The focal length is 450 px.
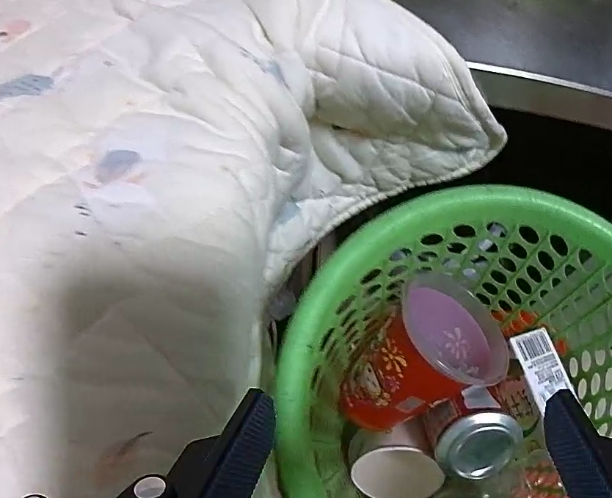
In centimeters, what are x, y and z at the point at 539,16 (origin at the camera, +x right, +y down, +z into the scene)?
(15.4, -16.9, 25.9)

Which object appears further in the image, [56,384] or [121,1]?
[121,1]

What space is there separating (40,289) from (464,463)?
0.277 metres

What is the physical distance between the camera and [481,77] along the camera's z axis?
9.41 inches

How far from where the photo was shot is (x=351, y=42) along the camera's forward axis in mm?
231

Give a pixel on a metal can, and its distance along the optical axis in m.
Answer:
(479, 443), 0.271 m

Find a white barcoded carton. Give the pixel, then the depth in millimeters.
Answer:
[542, 366], 315 millimeters

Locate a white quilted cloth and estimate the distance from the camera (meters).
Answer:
(38,170), 0.194 meters

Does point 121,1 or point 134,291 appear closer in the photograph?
point 134,291

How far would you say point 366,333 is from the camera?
0.329m

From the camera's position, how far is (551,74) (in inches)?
9.10

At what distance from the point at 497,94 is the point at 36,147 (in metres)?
0.263

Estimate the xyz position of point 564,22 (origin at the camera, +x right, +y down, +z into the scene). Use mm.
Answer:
(174, -169, 258)

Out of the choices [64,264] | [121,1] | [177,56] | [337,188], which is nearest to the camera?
[64,264]

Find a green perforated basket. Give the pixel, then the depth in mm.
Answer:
(494, 203), 259 mm

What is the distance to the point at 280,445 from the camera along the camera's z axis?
0.203 m

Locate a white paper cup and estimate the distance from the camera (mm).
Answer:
(395, 473), 328 mm

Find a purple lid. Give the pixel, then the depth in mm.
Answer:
(449,336), 281 mm

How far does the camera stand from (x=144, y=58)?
0.220 m

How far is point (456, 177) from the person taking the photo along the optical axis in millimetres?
355

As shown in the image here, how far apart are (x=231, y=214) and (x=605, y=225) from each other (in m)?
0.230

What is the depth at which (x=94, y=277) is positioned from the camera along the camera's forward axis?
0.168 meters

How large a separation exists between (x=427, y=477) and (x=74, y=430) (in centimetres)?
28.2
